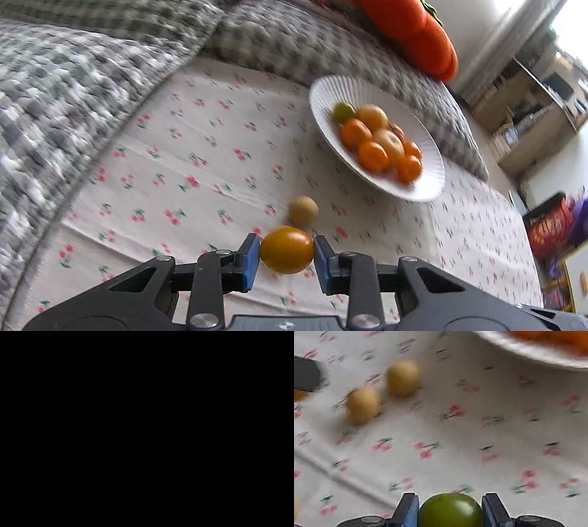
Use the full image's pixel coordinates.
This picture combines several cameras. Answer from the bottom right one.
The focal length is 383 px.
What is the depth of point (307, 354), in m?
0.34
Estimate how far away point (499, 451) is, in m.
0.26
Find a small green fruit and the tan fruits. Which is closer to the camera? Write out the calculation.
Small green fruit: pixel (451, 524), depth ≈ 12.9 cm
Tan fruits: pixel (363, 404), depth ≈ 26.9 cm
Compare the depths: 12.9 < 26.9
Closer: small green fruit
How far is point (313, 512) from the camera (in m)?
0.23
